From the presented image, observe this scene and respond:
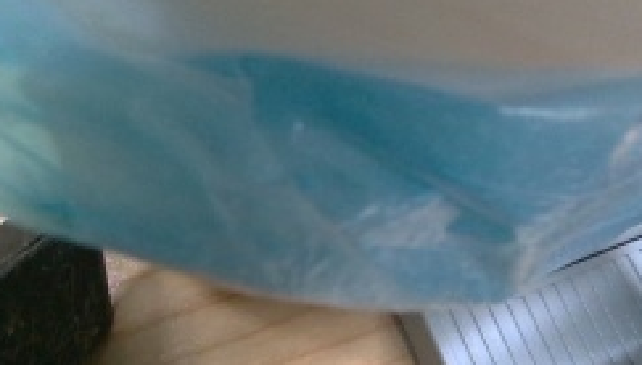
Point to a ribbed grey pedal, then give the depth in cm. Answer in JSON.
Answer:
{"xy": [566, 355], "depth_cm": 9.9}

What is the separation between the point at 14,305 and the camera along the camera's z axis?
0.07 meters

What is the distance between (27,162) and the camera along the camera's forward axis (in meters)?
0.09

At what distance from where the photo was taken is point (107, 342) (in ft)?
0.31

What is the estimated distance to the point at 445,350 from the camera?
0.10 m

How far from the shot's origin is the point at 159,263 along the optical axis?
90mm

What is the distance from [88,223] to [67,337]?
0.063 feet

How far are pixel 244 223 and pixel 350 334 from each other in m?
0.03

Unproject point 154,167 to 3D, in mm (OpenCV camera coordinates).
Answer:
(-25, -2, 88)

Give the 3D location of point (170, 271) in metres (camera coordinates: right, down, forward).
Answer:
(-0.023, 0.014, 0.088)

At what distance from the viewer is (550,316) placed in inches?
3.54

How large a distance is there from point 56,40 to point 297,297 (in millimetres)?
56

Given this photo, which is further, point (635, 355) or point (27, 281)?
point (635, 355)

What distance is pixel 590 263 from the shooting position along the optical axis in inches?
3.67

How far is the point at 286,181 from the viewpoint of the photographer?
9.0 centimetres

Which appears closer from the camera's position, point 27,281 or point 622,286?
point 27,281
